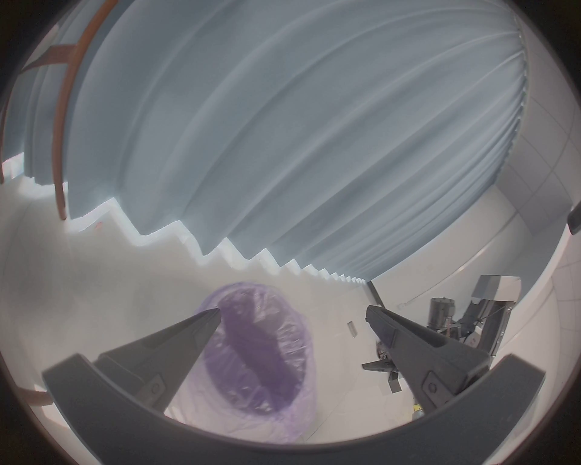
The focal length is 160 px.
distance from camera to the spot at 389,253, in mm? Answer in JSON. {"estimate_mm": 1342}
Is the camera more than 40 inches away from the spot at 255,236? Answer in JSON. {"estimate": false}
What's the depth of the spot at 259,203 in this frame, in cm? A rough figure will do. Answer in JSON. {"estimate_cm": 51}
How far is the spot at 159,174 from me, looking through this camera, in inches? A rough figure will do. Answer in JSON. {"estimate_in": 10}
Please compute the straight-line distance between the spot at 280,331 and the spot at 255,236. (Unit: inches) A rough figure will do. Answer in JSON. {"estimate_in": 14}
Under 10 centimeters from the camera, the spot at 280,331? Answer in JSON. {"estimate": false}
